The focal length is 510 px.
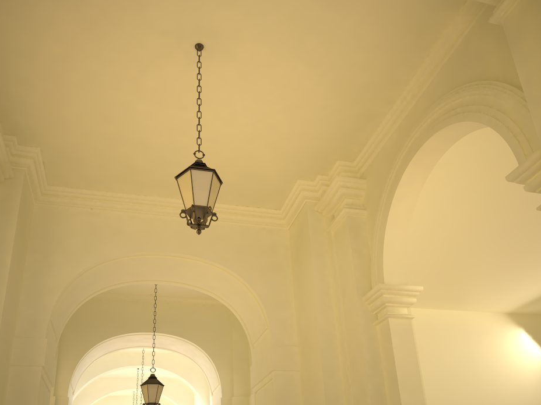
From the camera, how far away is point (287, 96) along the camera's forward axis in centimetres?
725

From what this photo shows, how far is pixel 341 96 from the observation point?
7.30m

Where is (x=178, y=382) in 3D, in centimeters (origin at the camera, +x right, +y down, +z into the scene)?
(-391, 752, 2061)

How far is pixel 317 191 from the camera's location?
902cm

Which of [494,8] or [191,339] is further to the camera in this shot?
[191,339]

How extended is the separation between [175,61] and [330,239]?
12.0 feet

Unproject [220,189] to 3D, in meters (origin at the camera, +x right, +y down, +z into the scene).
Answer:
(-0.86, -0.22, 9.02)

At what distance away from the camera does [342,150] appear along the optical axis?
27.2 feet

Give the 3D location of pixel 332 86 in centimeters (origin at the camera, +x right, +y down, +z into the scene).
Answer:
(82, -151, 714)

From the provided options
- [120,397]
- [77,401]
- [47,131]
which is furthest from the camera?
[120,397]

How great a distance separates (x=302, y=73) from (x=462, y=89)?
6.51ft

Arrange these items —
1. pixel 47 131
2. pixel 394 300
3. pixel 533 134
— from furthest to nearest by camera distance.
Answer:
pixel 47 131 > pixel 394 300 > pixel 533 134

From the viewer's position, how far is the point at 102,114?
7.34 metres

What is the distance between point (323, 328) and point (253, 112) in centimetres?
338

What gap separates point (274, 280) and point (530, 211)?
5491 mm

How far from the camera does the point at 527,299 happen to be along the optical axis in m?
14.9

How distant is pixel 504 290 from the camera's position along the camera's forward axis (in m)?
14.1

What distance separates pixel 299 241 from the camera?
29.8 feet

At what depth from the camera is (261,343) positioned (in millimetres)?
9057

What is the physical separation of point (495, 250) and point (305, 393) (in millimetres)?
6456

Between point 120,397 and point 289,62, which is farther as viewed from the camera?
point 120,397

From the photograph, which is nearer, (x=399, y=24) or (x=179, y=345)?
(x=399, y=24)

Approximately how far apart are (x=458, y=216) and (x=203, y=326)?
6728 millimetres
